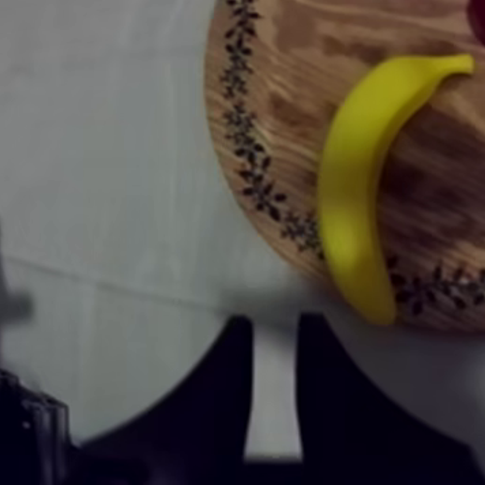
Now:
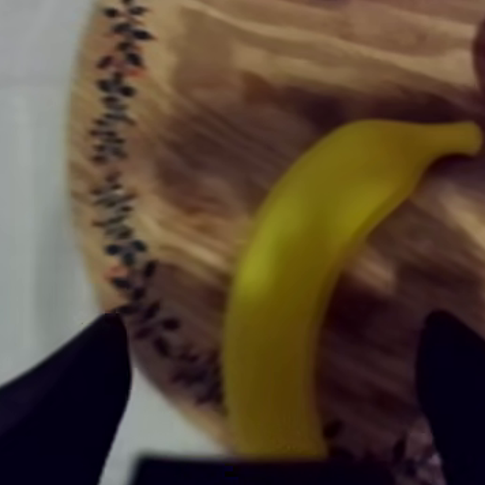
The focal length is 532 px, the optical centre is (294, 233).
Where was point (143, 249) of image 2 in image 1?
[261, 150]
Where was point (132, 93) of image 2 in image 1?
[250, 52]
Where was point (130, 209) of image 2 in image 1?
[251, 125]
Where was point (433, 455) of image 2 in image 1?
[462, 277]
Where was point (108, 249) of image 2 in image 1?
[236, 152]
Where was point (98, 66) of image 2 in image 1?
[225, 36]
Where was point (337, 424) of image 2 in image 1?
[395, 258]
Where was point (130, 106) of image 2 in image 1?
[248, 61]
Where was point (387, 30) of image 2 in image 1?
[413, 3]
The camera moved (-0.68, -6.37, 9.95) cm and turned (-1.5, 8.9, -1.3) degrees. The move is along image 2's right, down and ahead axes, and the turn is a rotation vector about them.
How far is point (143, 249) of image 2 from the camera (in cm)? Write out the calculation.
In image 1: (261, 150)
Lens distortion: small
With the camera's turn undone = (261, 150) rotated by (1.5, -8.9, 1.3) degrees = (178, 132)
Disparity in y = 132 - 249 = -117 px
Pixels from centre = 132 - 233 = -101 px
Depth = (focal length · move down - pixels from centre · move ahead) / disparity = (532 · (-6.37) - (-101) · 9.95) / (-117) = (-3388.84 - (-1004.95)) / (-117) = -2383.89 / (-117) = 20.4 cm
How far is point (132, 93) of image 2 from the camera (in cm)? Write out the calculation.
In image 1: (250, 52)
Lens distortion: too large to triangulate
Estimated depth ≈ 20.2 cm
